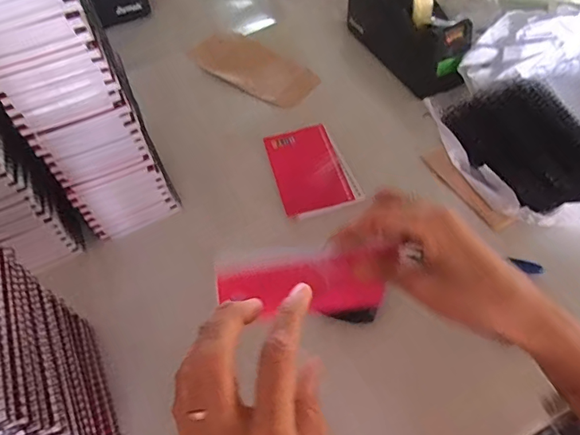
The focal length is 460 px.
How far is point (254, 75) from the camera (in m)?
0.664
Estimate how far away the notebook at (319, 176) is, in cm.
55.4
